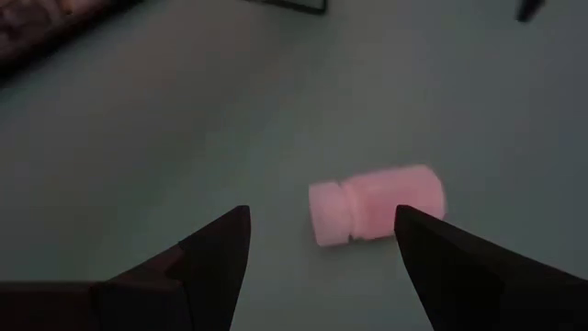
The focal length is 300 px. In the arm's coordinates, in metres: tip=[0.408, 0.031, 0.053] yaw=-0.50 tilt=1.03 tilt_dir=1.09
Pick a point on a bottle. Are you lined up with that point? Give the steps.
Bottle: at (377, 207)
Where the gripper would land if it went straight down: (320, 272)
Error right in the image ≈ 0.027 m
Error up in the image ≈ 0.022 m
Image right, in the arm's axes = (cos(yaw), sin(yaw)) = (cos(-0.50), sin(-0.50)) = (0.878, -0.479)
Image up, in the arm's axes = (-sin(yaw), cos(yaw)) = (0.479, 0.878)
Move = error right * image right + error up * image up = 0.027 * (0.878, -0.479) + 0.022 * (0.479, 0.878) = (0.034, 0.006) m
Target = tip + move = (0.408, 0.031) + (0.034, 0.006) = (0.442, 0.037) m
Distance to move = sqrt(0.034^2 + 0.006^2) = 0.035 m
Lined up (within 0.02 m)? 0.035 >= 0.02, so no
